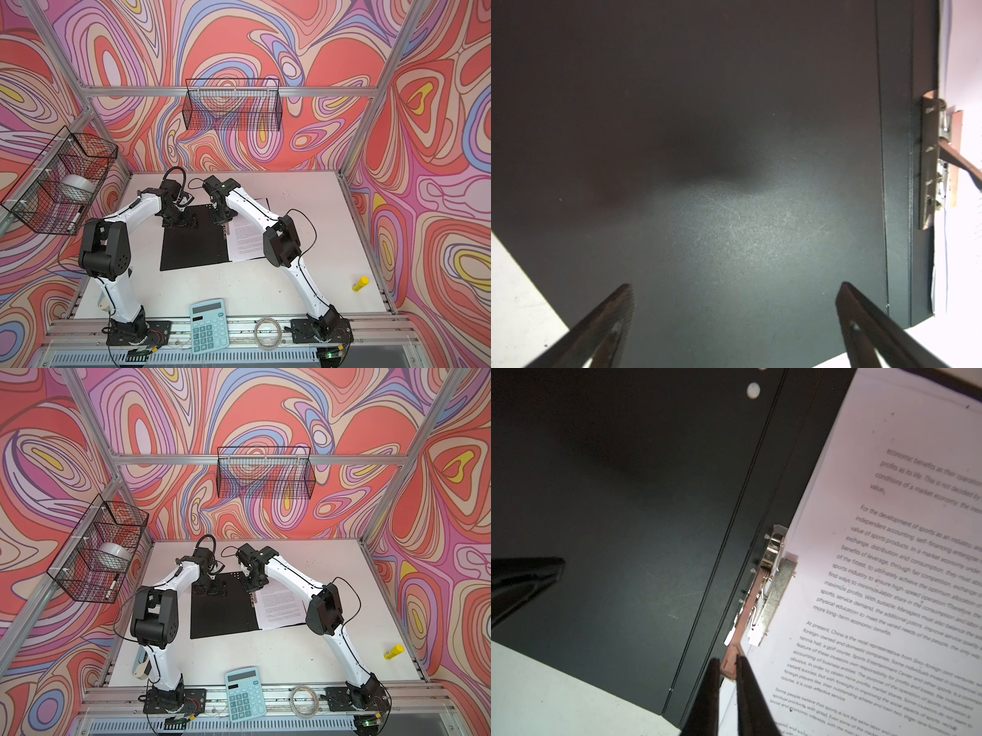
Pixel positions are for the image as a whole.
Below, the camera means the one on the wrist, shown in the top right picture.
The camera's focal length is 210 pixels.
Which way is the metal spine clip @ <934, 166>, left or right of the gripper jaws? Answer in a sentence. Measured against the claw, the metal spine clip @ <934, 166> lies right.
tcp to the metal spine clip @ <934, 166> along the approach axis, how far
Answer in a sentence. Along the gripper's pointing direction, the metal spine clip @ <934, 166> lies ahead of the fingertips by 7.8 cm.
